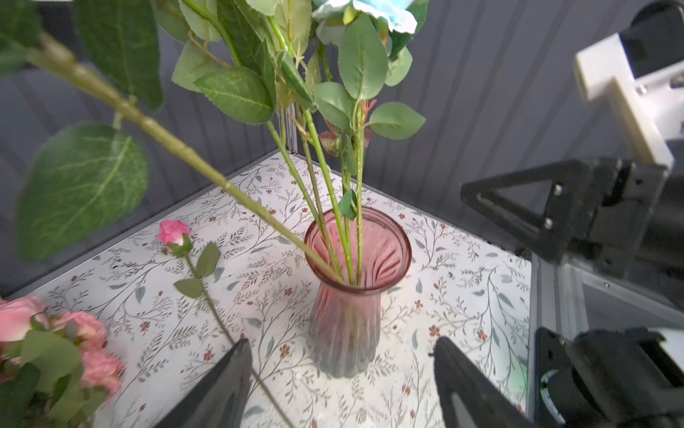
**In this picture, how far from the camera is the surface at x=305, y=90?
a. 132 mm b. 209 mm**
a

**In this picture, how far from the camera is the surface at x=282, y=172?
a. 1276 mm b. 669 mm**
b

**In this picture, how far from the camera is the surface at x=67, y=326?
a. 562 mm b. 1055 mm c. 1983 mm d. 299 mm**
d

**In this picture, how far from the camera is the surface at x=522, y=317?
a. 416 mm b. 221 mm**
a

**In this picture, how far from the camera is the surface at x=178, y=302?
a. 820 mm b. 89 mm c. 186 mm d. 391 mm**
d

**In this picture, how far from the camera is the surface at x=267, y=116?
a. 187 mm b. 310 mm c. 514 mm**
a

